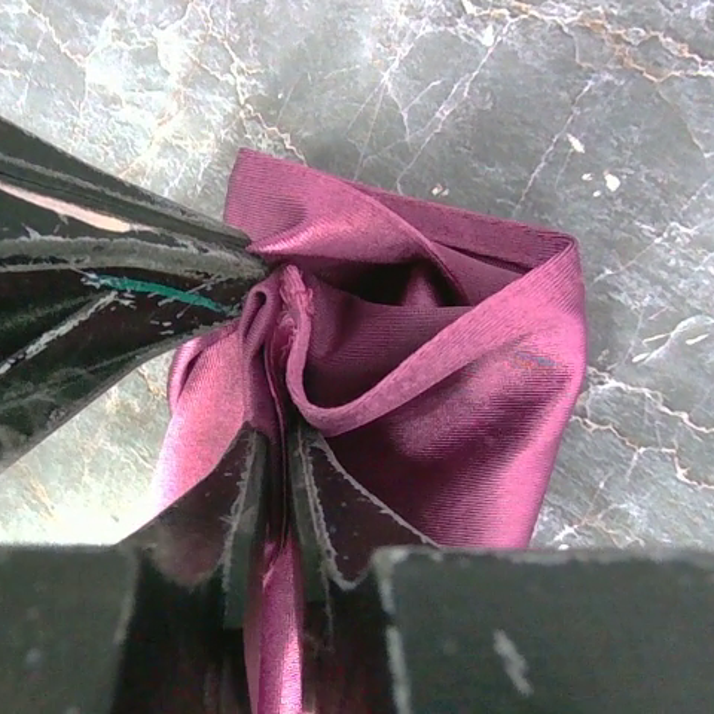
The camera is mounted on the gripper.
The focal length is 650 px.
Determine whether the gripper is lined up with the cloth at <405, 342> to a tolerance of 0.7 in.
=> No.
